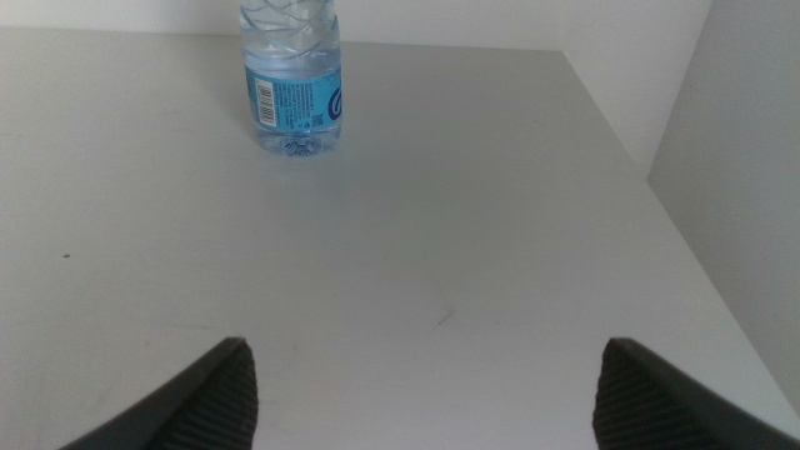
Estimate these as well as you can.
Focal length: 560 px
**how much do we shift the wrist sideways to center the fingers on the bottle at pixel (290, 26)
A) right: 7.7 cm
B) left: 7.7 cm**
B)

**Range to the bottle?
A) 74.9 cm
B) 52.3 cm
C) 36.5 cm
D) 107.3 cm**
C)

